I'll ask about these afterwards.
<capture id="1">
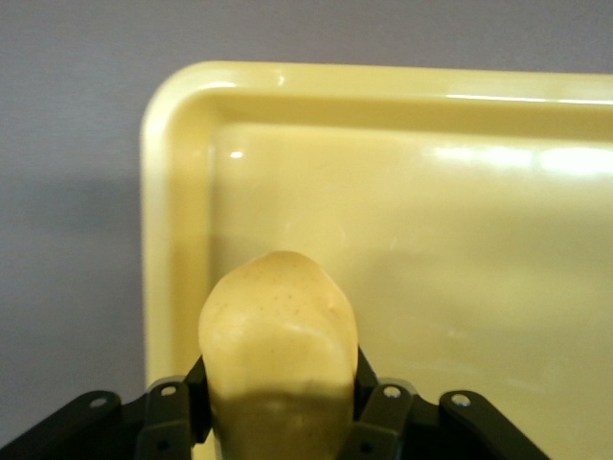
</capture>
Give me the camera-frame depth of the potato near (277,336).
11.5 cm.
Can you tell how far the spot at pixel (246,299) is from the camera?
12.2 cm.
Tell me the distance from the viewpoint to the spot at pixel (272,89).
18.5 cm.
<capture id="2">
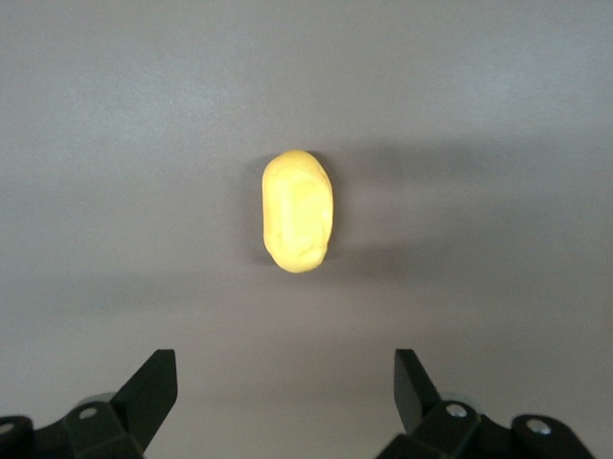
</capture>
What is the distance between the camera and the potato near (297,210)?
26.7 cm.
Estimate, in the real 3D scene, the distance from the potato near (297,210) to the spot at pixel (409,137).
11.1 cm.
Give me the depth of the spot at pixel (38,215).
31.2 cm.
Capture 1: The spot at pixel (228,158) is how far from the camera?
21.3 cm.
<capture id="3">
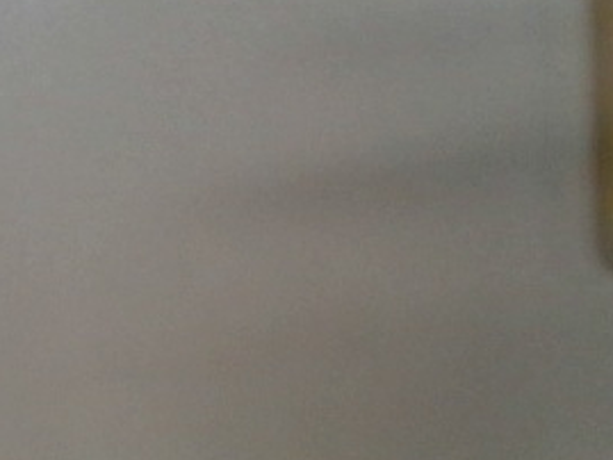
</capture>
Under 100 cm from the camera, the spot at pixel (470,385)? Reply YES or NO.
YES.
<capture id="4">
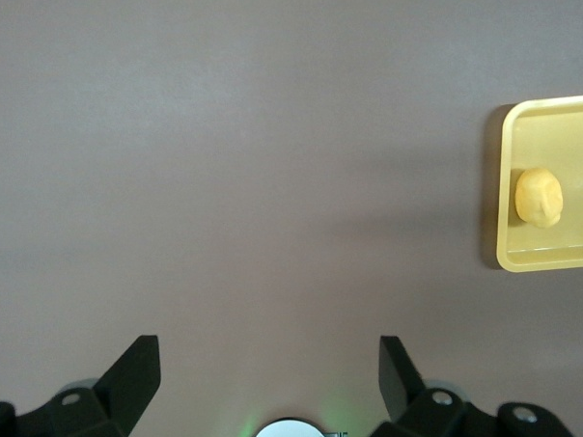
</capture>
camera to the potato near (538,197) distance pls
54.3 cm.
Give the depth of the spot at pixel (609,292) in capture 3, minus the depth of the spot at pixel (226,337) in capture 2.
32.8 cm.
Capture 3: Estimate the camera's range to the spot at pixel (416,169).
62.1 cm.
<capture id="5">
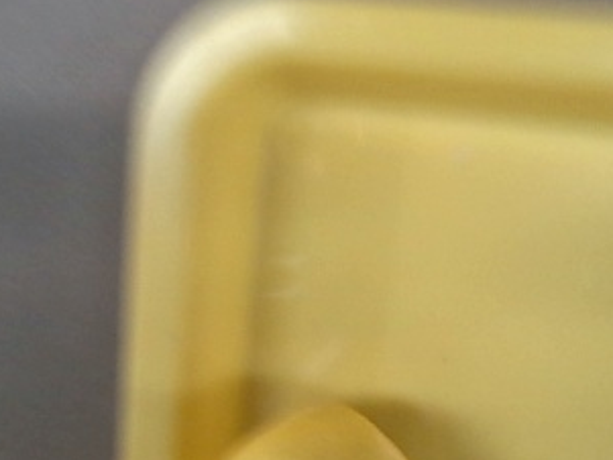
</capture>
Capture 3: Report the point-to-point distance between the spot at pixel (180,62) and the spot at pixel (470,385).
31.3 cm.
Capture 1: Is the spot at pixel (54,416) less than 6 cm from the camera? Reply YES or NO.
NO.
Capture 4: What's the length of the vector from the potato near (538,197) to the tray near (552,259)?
12.0 cm.
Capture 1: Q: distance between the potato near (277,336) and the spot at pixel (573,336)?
18.2 cm.
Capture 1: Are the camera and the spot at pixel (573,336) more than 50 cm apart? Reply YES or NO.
NO.
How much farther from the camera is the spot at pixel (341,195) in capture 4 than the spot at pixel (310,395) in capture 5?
35.2 cm.
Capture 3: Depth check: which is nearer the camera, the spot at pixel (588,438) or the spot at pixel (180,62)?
The spot at pixel (180,62).
